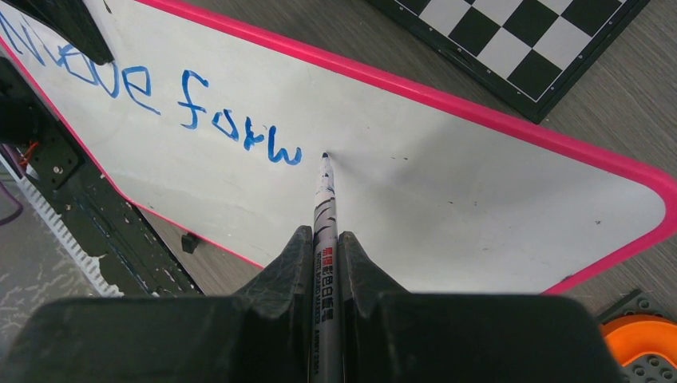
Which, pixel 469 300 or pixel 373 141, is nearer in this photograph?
pixel 469 300

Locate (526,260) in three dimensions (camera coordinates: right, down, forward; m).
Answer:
(0.109, 0.037, 0.194)

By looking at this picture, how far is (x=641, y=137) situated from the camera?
1.066 ft

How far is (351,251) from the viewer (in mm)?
113

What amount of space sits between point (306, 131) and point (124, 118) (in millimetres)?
162

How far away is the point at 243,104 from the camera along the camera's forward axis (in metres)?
0.196

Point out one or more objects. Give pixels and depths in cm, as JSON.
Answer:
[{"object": "silver whiteboard marker", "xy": [325, 216], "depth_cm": 14.5}]

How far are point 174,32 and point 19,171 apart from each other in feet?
1.642

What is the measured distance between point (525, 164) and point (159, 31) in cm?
19.1

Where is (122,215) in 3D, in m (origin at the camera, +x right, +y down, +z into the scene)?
(-0.288, 0.027, 0.466)

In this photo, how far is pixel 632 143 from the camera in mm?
327

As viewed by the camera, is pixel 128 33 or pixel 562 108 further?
pixel 562 108

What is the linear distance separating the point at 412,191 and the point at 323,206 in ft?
0.211

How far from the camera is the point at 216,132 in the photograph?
225 millimetres

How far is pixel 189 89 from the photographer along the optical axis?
20.3 centimetres

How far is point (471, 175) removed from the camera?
16.7cm

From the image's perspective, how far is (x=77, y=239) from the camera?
1.583 ft

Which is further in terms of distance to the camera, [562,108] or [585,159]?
[562,108]
